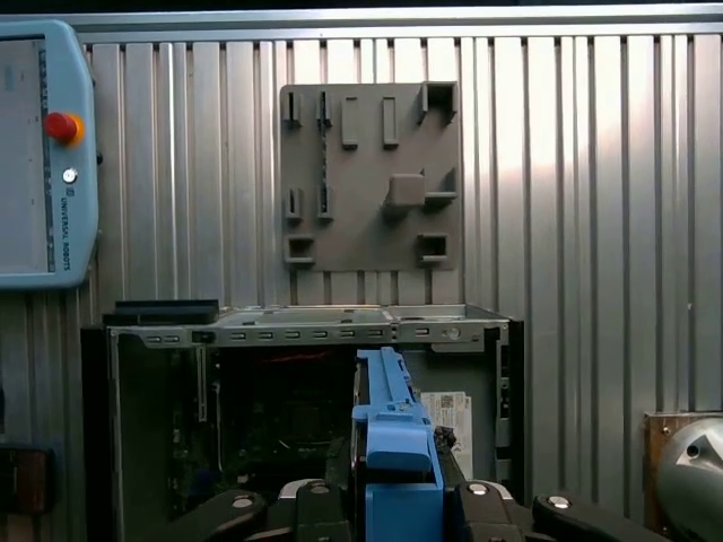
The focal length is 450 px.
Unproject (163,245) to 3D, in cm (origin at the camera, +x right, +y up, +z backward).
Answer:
(-23.4, 3.6, -52.5)

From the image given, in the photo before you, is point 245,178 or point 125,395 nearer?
point 125,395

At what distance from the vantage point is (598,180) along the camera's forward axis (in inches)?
20.71

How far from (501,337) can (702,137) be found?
1.300 feet

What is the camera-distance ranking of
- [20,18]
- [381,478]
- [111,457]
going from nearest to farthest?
[381,478] < [111,457] < [20,18]

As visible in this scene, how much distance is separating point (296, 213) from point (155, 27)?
28.2cm

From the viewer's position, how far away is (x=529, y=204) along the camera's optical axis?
527 millimetres

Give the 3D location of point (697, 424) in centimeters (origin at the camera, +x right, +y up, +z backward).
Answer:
(39.2, -17.3, -51.6)

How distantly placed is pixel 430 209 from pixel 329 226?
11.9 cm

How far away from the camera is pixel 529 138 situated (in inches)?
20.68

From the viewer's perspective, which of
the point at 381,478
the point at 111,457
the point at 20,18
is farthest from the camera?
the point at 20,18

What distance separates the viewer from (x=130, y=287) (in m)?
0.526

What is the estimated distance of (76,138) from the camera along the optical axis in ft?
1.569

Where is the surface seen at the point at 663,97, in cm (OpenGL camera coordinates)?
(35.8, 21.1, -52.4)

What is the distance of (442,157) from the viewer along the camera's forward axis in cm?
51.7

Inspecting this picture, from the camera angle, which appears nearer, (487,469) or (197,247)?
(487,469)

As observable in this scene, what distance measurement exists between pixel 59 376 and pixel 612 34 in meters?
0.772

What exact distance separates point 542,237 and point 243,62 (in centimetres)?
40.9

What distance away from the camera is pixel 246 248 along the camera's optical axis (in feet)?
1.724

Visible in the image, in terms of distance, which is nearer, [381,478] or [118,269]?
[381,478]

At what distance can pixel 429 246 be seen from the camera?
1.650 ft

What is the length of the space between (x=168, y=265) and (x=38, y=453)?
26.6 cm

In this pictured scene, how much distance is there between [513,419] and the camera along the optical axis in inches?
14.27
